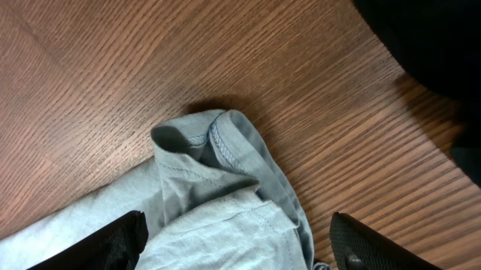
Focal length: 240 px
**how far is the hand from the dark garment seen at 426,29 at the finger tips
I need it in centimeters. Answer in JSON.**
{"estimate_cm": 13.6}

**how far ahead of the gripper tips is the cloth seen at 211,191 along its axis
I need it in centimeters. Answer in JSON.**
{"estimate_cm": 6.8}

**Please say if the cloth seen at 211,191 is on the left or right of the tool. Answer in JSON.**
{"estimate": "left"}

